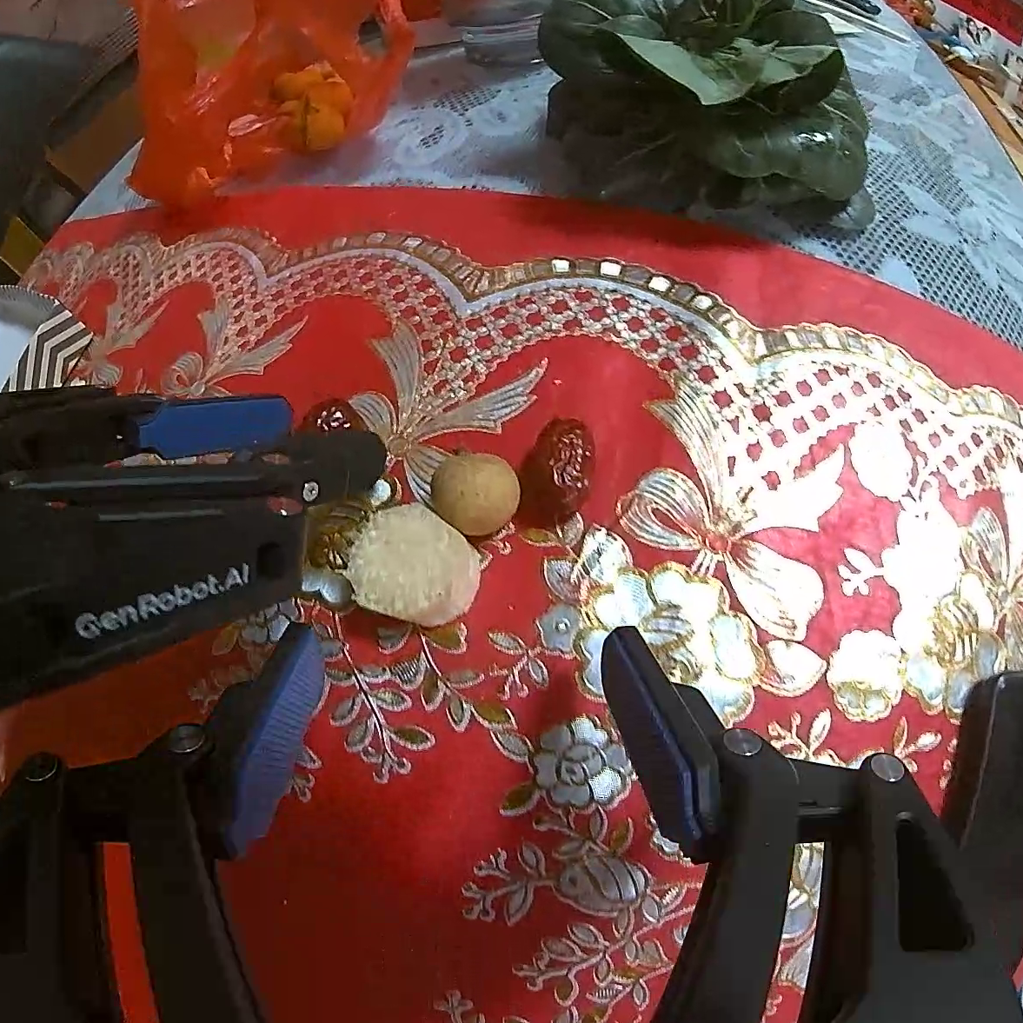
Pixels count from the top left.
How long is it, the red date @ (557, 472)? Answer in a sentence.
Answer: Judging from the image, the red date @ (557, 472) is about 32 mm long.
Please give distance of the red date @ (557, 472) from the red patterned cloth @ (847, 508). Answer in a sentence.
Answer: From the red date @ (557, 472) to the red patterned cloth @ (847, 508) it is 96 mm.
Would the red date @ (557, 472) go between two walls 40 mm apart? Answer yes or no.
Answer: yes
